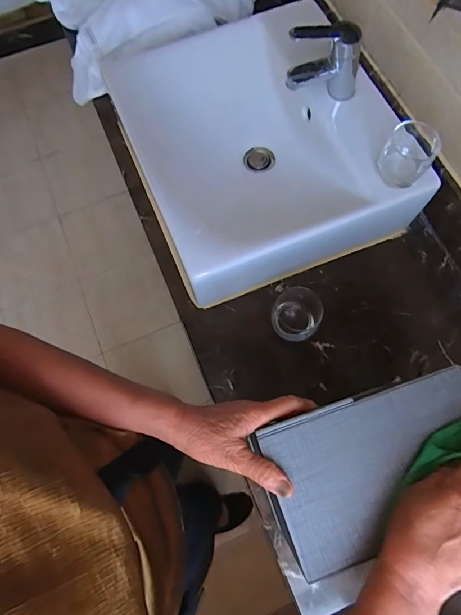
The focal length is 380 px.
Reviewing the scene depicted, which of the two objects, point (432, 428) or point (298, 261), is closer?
point (432, 428)

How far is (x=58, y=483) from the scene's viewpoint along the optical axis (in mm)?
248

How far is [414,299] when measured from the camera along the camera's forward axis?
2.263 feet

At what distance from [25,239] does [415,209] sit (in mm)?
1310

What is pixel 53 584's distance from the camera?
22.1cm

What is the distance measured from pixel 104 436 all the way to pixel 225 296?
13.80 inches

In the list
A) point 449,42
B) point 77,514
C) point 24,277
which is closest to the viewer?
point 77,514

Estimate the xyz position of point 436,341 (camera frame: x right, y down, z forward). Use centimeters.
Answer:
(35.4, 5.8, 66.0)

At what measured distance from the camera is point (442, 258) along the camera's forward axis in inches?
27.99

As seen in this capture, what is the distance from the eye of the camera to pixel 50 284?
137.0 centimetres

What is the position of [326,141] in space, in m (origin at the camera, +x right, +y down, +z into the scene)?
(0.182, -0.314, 0.726)

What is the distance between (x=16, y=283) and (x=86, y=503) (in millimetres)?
1295

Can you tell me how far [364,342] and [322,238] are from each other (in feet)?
0.644

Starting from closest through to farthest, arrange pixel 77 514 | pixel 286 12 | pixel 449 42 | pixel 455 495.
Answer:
pixel 77 514
pixel 455 495
pixel 449 42
pixel 286 12

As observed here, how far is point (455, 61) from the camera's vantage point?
573 millimetres

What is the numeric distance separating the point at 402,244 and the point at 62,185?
1.279 meters

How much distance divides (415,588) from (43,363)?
37.1cm

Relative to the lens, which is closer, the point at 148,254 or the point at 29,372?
the point at 29,372

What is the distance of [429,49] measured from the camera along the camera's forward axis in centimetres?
61.1

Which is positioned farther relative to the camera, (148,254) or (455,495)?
(148,254)

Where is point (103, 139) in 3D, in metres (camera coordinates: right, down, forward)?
(-0.499, -0.660, 1.505)

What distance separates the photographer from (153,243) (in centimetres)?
72.0

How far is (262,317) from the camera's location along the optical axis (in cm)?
67.3
